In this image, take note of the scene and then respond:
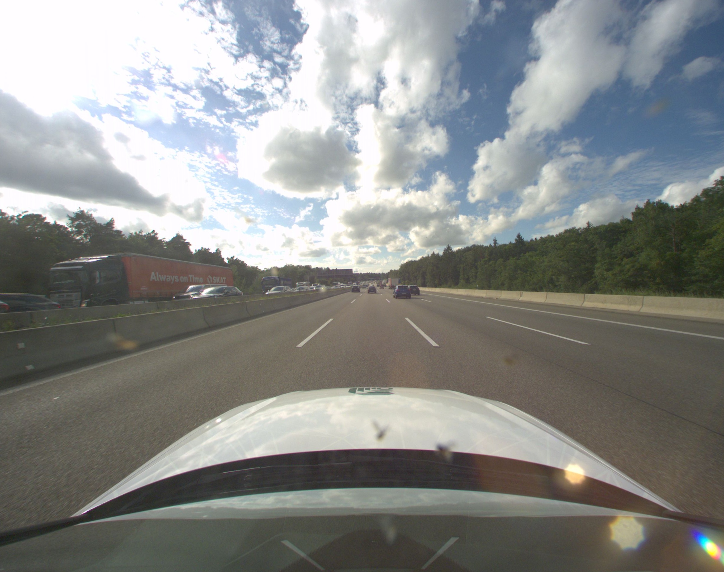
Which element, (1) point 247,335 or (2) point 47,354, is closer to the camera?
(2) point 47,354

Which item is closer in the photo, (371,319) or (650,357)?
(650,357)

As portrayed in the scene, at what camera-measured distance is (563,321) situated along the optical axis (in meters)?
10.7

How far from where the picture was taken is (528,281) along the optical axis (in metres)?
66.6

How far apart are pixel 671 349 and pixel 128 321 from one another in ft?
42.9

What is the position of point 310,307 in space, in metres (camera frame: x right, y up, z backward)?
(-4.12, -1.67, -19.67)

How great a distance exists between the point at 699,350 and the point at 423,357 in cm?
600

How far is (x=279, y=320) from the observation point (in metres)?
12.5

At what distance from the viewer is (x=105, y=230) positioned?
55.9 m

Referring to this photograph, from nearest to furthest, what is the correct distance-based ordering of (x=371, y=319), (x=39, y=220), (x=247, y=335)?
1. (x=247, y=335)
2. (x=371, y=319)
3. (x=39, y=220)

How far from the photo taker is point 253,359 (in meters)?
5.68

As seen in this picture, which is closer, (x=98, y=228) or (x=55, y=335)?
(x=55, y=335)

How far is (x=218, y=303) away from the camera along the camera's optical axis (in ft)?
44.2

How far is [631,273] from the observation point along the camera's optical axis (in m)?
36.7

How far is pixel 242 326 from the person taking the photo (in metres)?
10.9

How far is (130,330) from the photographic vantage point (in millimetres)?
7121

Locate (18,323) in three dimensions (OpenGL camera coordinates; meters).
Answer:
(-7.02, -0.78, -5.45)

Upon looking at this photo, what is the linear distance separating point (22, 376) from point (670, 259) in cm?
6444

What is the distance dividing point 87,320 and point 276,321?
6120mm

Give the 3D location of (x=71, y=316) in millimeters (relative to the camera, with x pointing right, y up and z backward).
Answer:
(-7532, -810, -6914)

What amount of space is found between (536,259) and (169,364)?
290 feet

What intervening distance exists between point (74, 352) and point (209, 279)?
79.0 feet

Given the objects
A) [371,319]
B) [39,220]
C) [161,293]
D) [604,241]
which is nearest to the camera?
[371,319]
